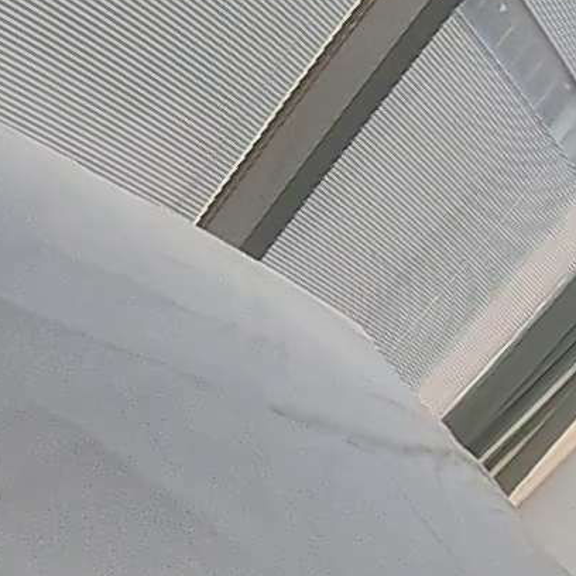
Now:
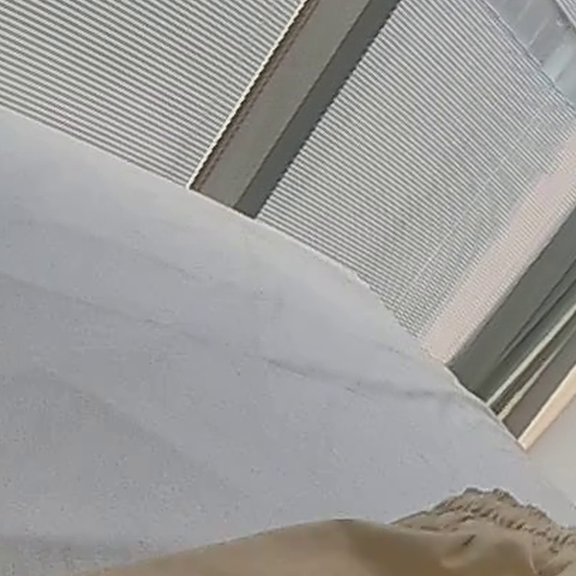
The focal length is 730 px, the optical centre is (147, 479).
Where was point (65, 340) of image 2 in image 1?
[65, 375]
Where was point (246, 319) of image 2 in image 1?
[249, 363]
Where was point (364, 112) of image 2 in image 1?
[377, 161]
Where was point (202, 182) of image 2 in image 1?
[209, 221]
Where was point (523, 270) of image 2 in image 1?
[523, 329]
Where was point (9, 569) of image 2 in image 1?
out of view
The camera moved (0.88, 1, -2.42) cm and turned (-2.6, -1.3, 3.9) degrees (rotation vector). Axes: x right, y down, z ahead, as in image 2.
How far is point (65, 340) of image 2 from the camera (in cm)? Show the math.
Same point in image 1: (65, 375)
Lens distortion: small
Without the rotation = (65, 375) rotated by (2.6, 1.3, -3.9) degrees = (73, 347)
Disparity in x = 73 - 65 = 8 px, too small to triangulate
Depth: about 52.9 cm
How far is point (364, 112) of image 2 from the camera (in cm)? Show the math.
Same point in image 1: (377, 161)
Lens distortion: too large to triangulate
Depth: about 141.3 cm
